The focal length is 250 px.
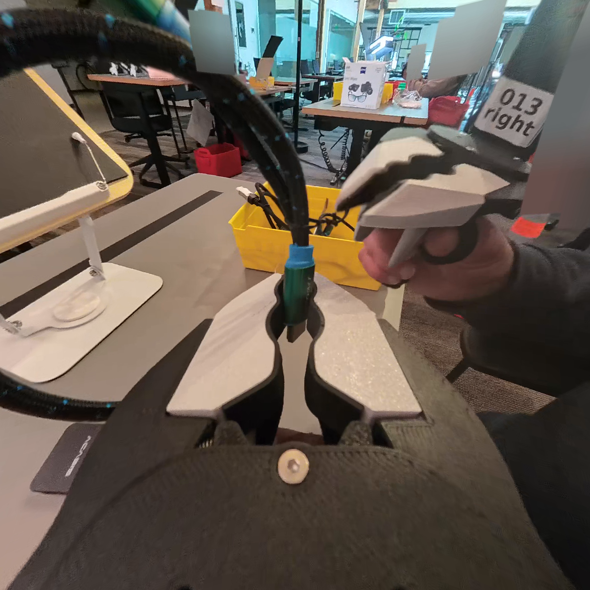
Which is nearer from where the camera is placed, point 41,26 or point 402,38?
point 41,26

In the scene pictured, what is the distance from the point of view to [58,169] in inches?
12.71

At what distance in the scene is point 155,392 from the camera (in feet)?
0.220

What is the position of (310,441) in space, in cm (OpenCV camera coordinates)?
(1.7, 16.4, 27.7)

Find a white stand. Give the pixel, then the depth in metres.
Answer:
[80,306], 0.402 metres

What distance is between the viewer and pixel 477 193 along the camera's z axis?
0.115 m

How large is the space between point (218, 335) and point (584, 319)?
345 millimetres

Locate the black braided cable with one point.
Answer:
[255, 112]

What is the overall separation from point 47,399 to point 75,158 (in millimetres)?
417

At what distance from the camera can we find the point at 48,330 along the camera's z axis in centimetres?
37.4

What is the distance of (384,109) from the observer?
1580 millimetres

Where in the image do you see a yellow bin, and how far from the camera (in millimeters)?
(271, 245), 436 millimeters

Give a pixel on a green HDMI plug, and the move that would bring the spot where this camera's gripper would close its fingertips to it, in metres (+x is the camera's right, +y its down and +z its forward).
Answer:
(298, 297), offset (0.001, 0.011, -0.040)

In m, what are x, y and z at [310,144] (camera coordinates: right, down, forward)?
(0.252, -2.390, 3.941)

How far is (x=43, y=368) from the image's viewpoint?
12.99 inches

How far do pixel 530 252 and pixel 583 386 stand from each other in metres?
0.137

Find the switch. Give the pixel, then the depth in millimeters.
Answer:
(63, 456), 251 millimeters

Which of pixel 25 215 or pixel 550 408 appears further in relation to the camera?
pixel 25 215

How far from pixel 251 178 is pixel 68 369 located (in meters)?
2.827

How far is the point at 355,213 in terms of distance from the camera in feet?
1.757

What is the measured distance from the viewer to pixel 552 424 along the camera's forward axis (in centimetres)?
21.9

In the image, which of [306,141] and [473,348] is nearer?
[473,348]
